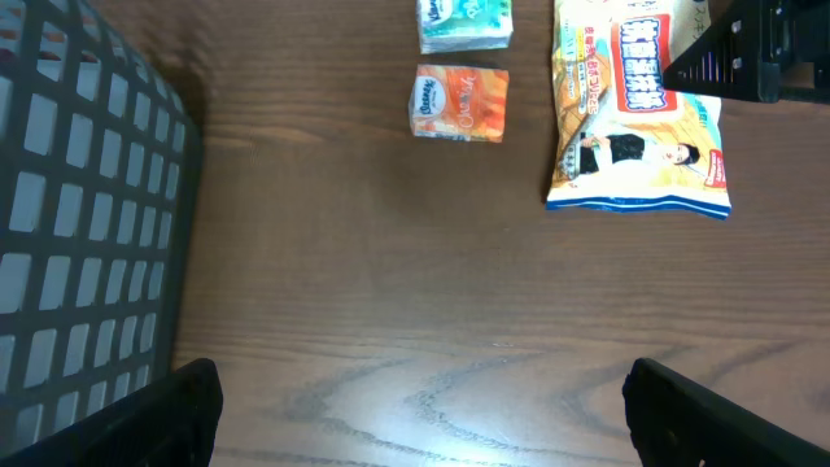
(1) Suppose the small teal-green packet at (462, 25) leans over sideways onto the red label at (638, 33). Which side of the small teal-green packet at (462, 25) should be propped, left or right, camera's view?
Solution: right
(2) If a person described the red label at (638, 33) as being to the left of the small teal-green packet at (462, 25) here, did they make an error?
Solution: yes
